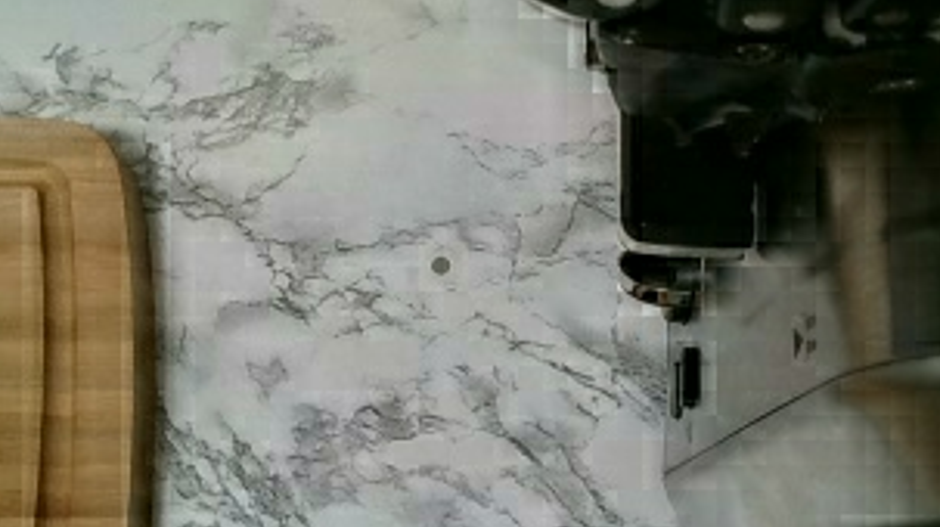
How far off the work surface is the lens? The camera is at 29.9 centimeters.
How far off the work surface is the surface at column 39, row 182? It's 1.9 centimeters up.
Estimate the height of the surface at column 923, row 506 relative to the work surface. Its height is 15.3 centimeters.
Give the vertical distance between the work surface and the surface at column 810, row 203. Its height is 14.8 centimeters.
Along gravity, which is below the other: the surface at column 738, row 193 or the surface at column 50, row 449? The surface at column 50, row 449 is lower.
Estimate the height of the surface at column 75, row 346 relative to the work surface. Its height is 1.8 centimeters.
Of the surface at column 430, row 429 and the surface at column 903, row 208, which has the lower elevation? It's the surface at column 430, row 429.
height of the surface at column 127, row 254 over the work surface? It's 1.9 centimeters up.
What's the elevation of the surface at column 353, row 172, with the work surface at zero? It's 0.0 centimeters up.
